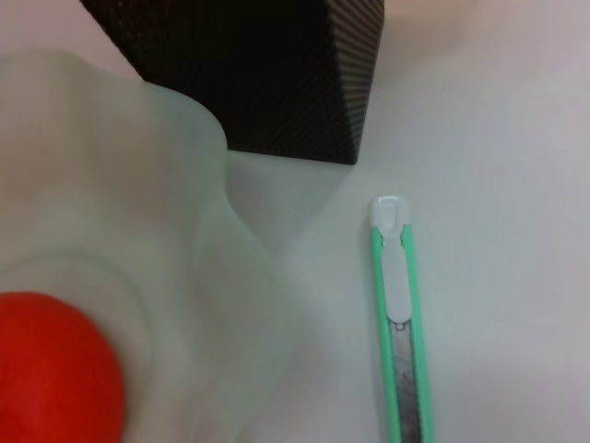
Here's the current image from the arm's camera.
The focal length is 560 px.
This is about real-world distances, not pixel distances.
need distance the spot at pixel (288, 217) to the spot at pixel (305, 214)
~7 millimetres
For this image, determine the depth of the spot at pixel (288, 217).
~231 millimetres
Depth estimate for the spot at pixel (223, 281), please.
~190 millimetres
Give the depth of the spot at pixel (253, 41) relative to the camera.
~159 millimetres
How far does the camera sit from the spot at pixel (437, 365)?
~203 millimetres
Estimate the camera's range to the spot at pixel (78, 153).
~230 millimetres
